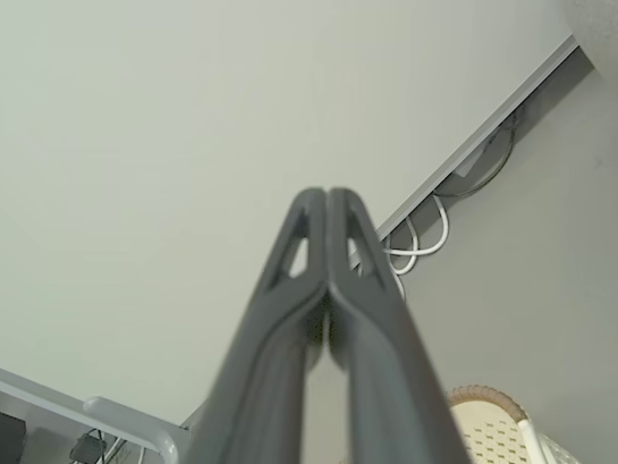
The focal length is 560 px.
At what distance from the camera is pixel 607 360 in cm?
54.6

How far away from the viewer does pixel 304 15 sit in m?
0.629

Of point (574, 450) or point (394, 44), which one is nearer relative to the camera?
point (574, 450)

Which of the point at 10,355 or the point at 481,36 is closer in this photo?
the point at 481,36

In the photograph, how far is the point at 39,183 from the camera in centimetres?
71.3

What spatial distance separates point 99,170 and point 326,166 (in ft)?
0.960

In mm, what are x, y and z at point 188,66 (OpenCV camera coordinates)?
(-144, -197, 649)

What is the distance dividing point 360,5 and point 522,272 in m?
0.381

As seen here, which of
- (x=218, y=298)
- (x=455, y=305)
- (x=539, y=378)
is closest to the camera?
(x=539, y=378)

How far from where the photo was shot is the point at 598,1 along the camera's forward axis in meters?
0.328

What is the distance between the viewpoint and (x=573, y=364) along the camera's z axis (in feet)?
1.879

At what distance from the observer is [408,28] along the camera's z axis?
2.144 feet

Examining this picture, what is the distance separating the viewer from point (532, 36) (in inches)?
26.74

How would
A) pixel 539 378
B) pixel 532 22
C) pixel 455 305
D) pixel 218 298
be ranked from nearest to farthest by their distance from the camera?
pixel 539 378 < pixel 532 22 < pixel 455 305 < pixel 218 298

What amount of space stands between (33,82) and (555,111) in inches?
26.91

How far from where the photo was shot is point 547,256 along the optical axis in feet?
2.164

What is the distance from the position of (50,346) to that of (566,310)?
0.730 meters

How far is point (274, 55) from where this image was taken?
653 millimetres

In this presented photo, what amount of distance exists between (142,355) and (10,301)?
21.0 cm

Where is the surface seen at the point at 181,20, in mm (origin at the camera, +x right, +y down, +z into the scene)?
(-146, -241, 617)

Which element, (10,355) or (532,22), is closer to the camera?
(532,22)

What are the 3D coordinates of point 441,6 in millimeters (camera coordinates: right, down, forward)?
(160, -273, 642)

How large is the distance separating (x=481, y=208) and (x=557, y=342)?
0.807ft
